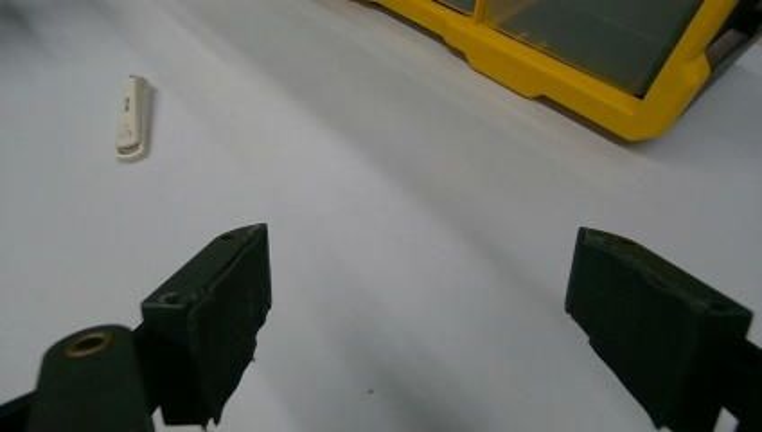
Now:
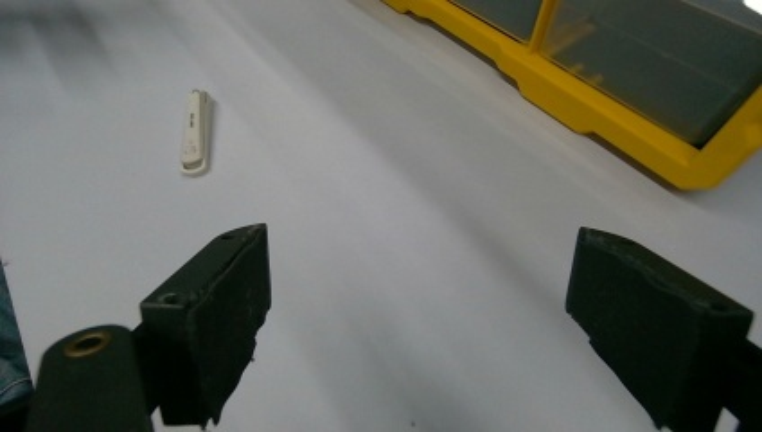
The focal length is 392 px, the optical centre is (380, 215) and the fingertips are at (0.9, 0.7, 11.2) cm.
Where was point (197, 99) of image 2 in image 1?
[133, 84]
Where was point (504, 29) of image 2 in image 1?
[447, 3]
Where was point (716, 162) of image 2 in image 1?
[658, 108]
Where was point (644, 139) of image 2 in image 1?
[591, 95]
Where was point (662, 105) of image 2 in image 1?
[604, 61]
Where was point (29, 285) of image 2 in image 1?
out of view
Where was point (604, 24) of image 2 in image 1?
out of view
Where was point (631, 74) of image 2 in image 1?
[574, 35]
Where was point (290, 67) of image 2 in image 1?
[233, 52]
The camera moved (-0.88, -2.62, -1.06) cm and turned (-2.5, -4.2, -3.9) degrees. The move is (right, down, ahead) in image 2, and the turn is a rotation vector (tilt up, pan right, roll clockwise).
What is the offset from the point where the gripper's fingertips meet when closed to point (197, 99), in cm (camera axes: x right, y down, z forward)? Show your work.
In image 1: (133, 84)
Lens distortion: small
Corrected for the turn = (133, 84) rotated by (2.5, 4.2, 3.9) degrees = (177, 55)
Parallax in y = 55 − 99 = -44 px
Pixels from centre = 55 − 215 = -160 px
Depth = (focal length × move down − pixels from centre × move ahead) ÷ parallax = (392 × (-2.62) − (-160) × (-1.06)) ÷ (-44) = (-1027.04 − 169.6) ÷ (-44) = -1196.64 ÷ (-44) = 27.2 cm
Right of the camera = (x − centre x) × depth ÷ focal length = (197 − 380) × 27.2 ÷ 392 = -12.7 cm
Down from the camera = (y − centre y) × depth ÷ focal length = (99 − 215) × 27.2 ÷ 392 = -8.0 cm
From the fingertips = (right, down, depth) − fingertips = (-12.7, -8.0, 27.2) − (0.9, 0.7, 11.2) = (-13.6, -8.7, 16.0) cm
Between the fingers? no
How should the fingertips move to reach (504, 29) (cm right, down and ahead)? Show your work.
In image 1: (447, 3)
Lens distortion: small
Corrected for the turn = (447, 3) rotated by (2.5, 4.2, 3.9) degrees = (495, -17)
Parallax in y = -17 − 29 = -46 px
Pixels from centre = -17 − 215 = -232 px
Depth = (focal length × move down − pixels from centre × move ahead) ÷ parallax = (392 × (-2.62) − (-232) × (-1.06)) ÷ (-46) = (-1027.04 − 245.92) ÷ (-46) = -1272.96 ÷ (-46) = 27.7 cm
Right of the camera = (x − centre x) × depth ÷ focal length = (504 − 380) × 27.7 ÷ 392 = 8.8 cm
Down from the camera = (y − centre y) × depth ÷ focal length = (29 − 215) × 27.7 ÷ 392 = -13.1 cm
From the fingertips = (right, down, depth) − fingertips = (8.8, -13.1, 27.7) − (0.9, 0.7, 11.2) = (7.9, -13.8, 16.5) cm
Between the fingers? no
